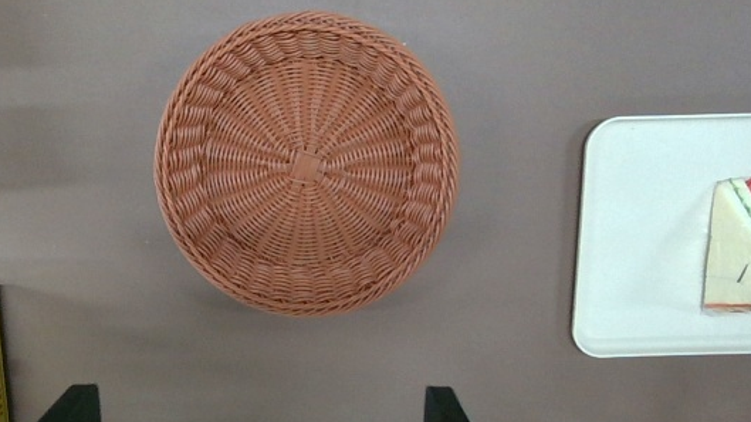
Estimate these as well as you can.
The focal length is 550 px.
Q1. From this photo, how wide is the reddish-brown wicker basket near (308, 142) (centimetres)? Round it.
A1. Somewhere near 29 cm.

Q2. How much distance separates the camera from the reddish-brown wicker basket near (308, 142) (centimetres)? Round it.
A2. I'd say 56 cm.

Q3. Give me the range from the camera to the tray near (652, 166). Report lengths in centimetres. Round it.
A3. Close to 58 cm.

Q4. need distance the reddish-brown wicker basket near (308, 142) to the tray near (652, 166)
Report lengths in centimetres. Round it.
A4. Just about 36 cm.

